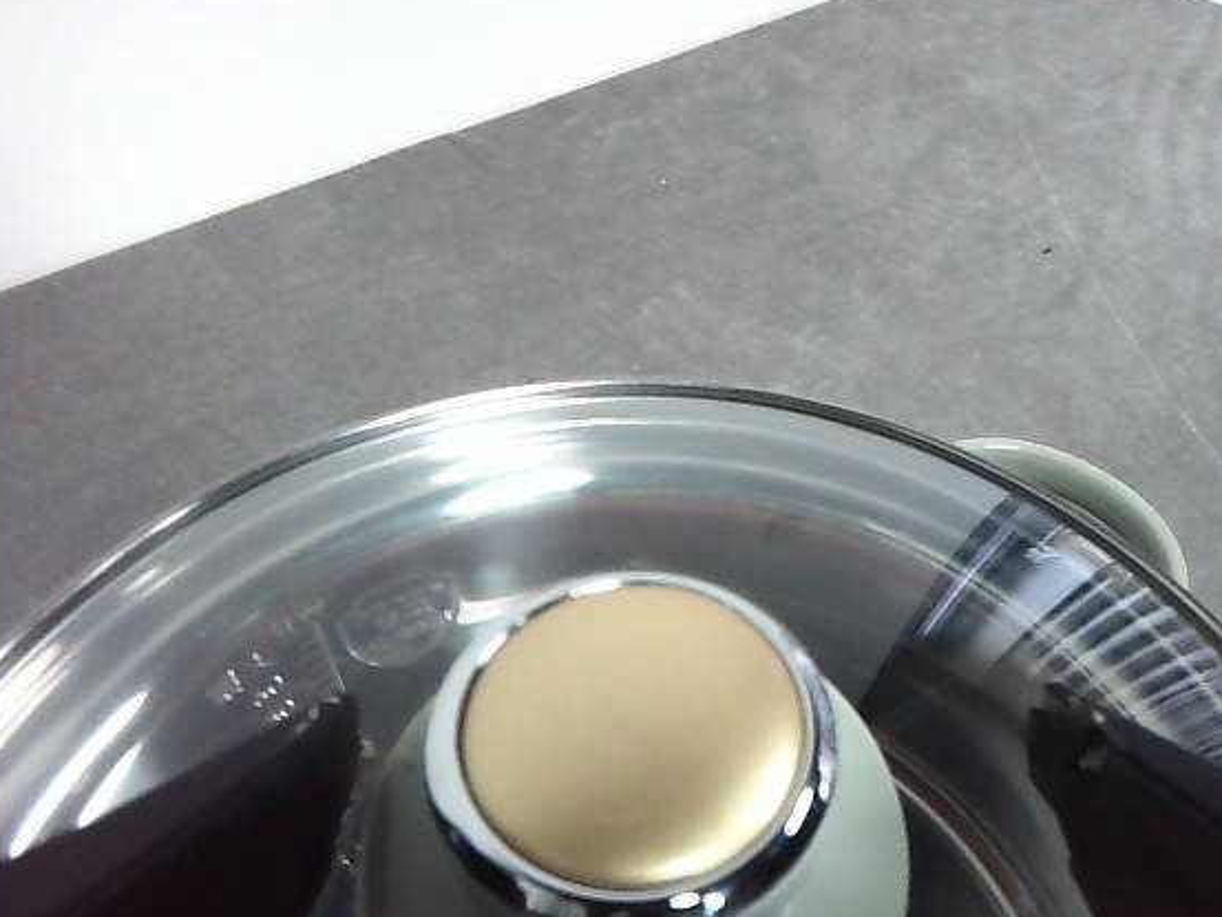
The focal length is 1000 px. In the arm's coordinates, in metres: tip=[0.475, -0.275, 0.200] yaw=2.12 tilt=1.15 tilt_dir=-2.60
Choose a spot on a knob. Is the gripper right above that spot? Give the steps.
Knob: pixel (641, 750)
Where the gripper would land: (699, 721)
Error right in the picture ~ -0.006 m
Error up in the picture ~ -0.015 m
Picture right, in the arm's axes = (cos(yaw), sin(yaw)) = (cos(2.12), sin(2.12)) = (-0.522, 0.853)
Picture up, in the arm's axes = (-sin(yaw), cos(yaw)) = (-0.853, -0.522)
Move = error right * picture right + error up * picture up = -0.006 * (-0.522, 0.853) + (-0.015) * (-0.853, -0.522) = (0.016, 0.003) m
Goal = tip + move = (0.475, -0.275) + (0.016, 0.003) = (0.491, -0.272) m
Length of the move = sqrt(0.016**2 + 0.003**2) = 0.016 m
Lined up (within 0.02 m)? 0.016 < 0.02, so yes
